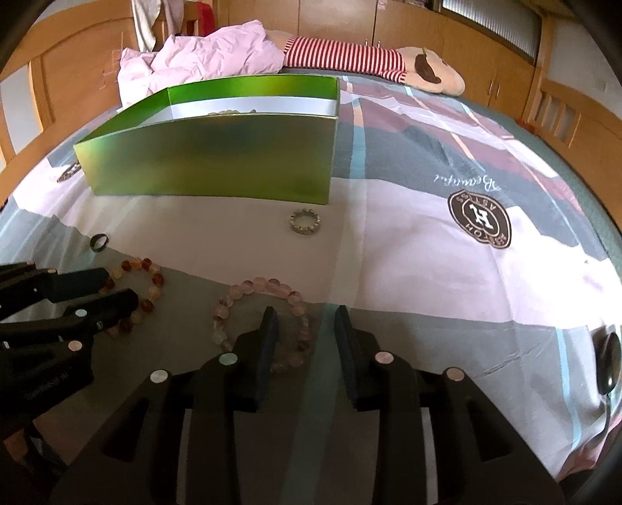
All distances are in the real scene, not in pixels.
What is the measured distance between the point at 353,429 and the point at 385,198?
173 mm

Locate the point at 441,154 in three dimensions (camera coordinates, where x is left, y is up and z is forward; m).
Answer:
(-0.168, 0.124, 0.250)

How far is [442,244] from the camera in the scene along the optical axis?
0.16 metres

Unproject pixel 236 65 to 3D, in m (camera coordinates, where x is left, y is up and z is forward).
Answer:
(0.208, 0.546, 0.518)

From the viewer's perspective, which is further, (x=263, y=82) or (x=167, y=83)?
(x=167, y=83)

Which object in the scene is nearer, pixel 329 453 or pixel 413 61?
pixel 329 453

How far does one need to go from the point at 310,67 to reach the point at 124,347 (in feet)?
3.56

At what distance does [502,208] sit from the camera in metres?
0.19

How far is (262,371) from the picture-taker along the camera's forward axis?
76 mm

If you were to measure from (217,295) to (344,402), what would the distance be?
90 mm

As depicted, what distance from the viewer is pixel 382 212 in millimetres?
182

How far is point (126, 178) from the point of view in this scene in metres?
0.17

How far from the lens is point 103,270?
127mm

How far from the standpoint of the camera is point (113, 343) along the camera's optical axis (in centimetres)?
10.1

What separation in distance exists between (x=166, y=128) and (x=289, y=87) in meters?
0.20

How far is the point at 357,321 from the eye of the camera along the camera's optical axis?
12.4cm

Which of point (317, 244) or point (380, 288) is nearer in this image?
point (380, 288)

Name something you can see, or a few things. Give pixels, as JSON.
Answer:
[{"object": "pale pink bead bracelet", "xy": [256, 288]}]
